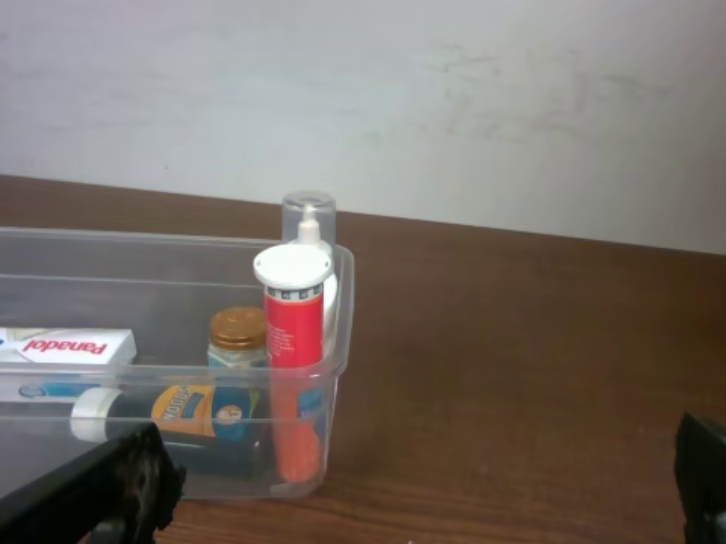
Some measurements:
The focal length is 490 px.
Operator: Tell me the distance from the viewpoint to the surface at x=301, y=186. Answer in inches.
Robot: It's roughly 24.8 inches from the lens.
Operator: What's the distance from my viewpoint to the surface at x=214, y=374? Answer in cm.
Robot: Looks like 22.6 centimeters.
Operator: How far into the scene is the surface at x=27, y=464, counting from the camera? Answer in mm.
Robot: 261 millimeters from the camera.
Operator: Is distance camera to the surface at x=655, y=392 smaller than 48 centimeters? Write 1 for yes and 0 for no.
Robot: 1
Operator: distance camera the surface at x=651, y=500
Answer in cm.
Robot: It's 27.6 centimeters away.
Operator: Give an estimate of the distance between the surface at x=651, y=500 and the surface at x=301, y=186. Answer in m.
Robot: Approximately 0.495 meters.
